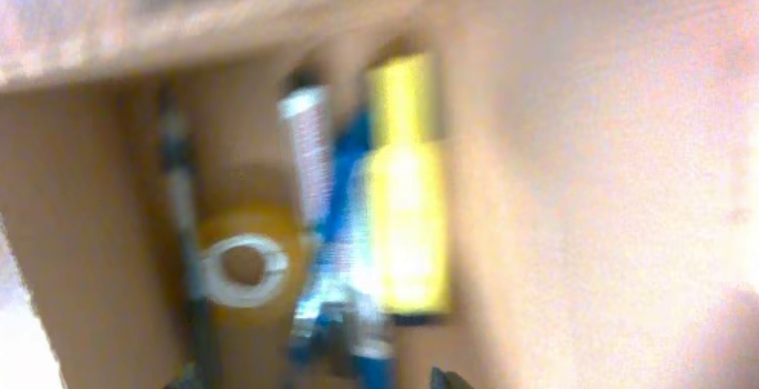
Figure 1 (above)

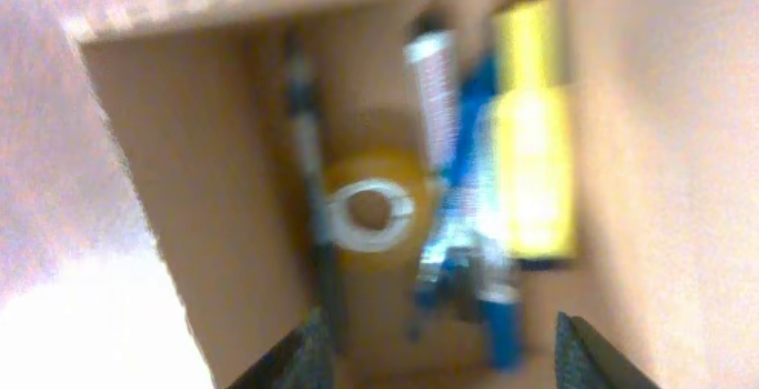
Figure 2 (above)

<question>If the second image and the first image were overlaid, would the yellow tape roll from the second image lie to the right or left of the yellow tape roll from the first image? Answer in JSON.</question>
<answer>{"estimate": "right"}</answer>
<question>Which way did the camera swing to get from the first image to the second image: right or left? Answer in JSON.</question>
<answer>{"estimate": "left"}</answer>
